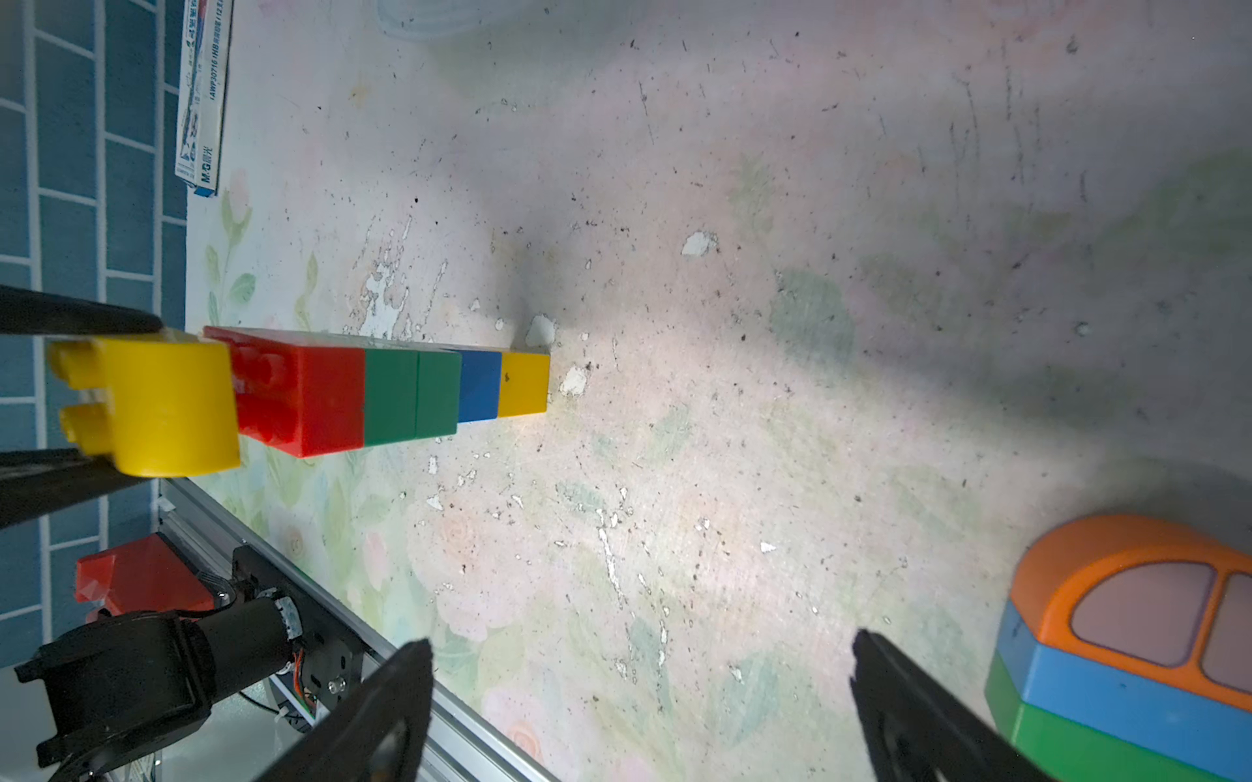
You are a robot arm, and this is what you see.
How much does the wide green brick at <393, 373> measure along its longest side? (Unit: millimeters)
31 millimeters
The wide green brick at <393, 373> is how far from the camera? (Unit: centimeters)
16 centimeters
